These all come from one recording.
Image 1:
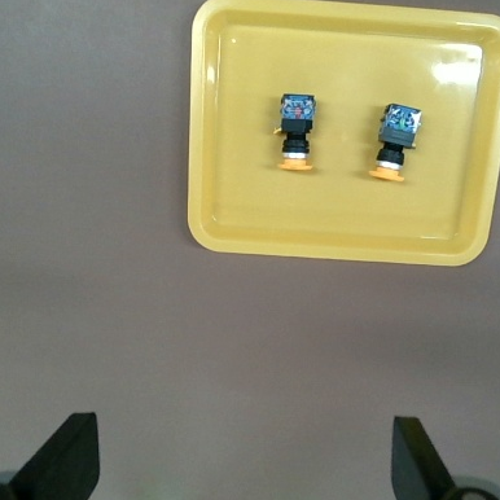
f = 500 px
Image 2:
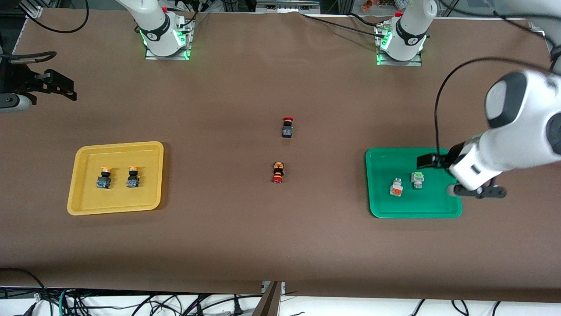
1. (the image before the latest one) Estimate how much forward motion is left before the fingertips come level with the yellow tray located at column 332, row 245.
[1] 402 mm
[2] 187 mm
1
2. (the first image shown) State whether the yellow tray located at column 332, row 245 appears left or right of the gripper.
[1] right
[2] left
1
